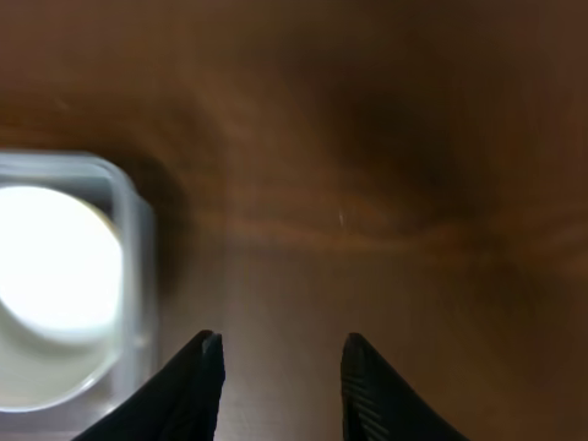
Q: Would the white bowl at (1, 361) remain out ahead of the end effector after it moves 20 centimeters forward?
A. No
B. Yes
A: A. No
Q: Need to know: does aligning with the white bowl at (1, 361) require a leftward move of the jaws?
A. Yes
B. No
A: A. Yes
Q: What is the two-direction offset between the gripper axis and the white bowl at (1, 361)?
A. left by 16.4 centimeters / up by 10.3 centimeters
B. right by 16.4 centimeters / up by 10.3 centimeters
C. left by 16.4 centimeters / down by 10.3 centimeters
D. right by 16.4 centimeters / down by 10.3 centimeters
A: C. left by 16.4 centimeters / down by 10.3 centimeters
